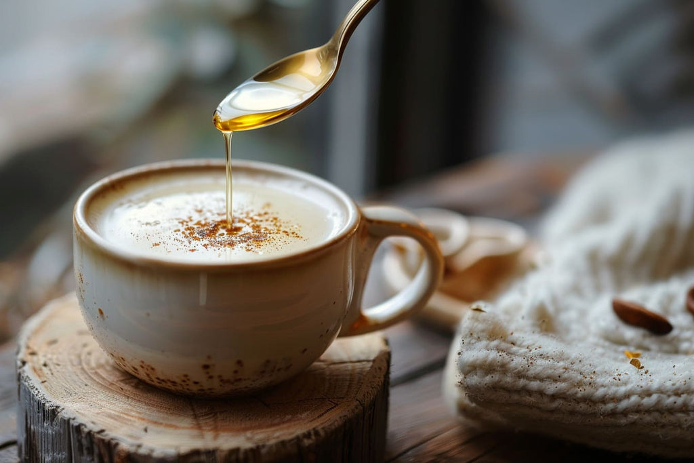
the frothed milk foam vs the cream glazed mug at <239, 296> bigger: The cream glazed mug.
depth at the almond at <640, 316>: 16 in.
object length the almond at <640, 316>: 1 in.
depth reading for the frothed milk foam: 15 in.
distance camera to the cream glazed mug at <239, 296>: 13 in.
